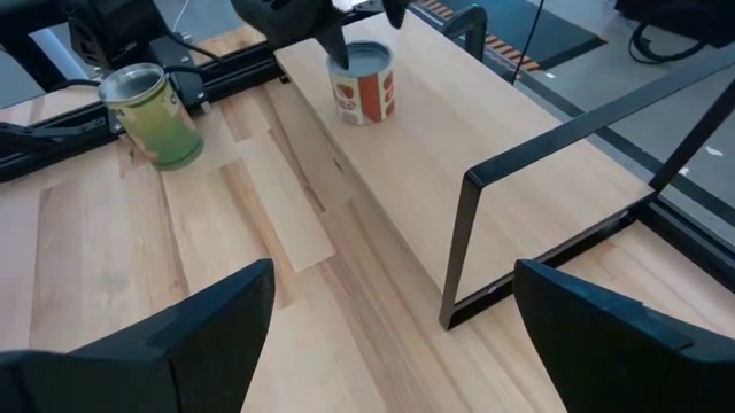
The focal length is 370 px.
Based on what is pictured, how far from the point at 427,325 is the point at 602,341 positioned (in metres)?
0.24

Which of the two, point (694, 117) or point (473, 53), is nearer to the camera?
point (473, 53)

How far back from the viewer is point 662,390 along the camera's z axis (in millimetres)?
61

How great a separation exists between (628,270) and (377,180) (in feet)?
0.74

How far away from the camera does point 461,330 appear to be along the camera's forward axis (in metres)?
0.29

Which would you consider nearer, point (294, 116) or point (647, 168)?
point (294, 116)

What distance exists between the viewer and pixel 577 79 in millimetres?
1794

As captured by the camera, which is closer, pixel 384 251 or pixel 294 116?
pixel 384 251

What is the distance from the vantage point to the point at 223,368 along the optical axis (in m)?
0.07

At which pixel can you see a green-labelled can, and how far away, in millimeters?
(152, 113), 383 millimeters

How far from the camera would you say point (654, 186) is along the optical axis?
302mm

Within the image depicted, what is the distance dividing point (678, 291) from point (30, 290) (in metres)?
0.58

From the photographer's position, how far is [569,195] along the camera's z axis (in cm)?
30.6

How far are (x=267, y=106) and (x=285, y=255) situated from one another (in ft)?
0.78

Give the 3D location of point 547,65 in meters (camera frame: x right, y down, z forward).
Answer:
(0.930, -0.727, 1.881)

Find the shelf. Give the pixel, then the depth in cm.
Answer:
(482,137), 35.8 cm

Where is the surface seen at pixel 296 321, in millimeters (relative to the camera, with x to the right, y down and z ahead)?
(-56, 94, 313)

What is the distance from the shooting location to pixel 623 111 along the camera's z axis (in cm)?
16.8

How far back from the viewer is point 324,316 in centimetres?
31.3
